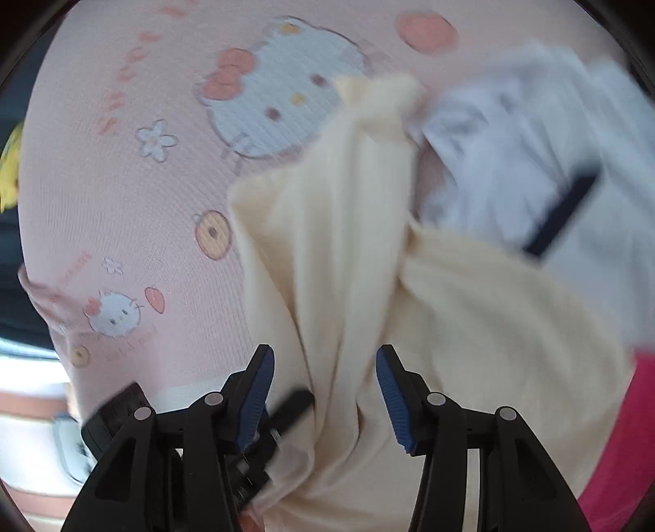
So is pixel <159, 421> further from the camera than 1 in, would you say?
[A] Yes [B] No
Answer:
[A]
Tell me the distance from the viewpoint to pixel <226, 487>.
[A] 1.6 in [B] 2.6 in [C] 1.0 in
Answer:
[A]
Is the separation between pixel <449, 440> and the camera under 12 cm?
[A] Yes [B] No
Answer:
[A]
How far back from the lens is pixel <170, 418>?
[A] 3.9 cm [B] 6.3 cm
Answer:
[B]
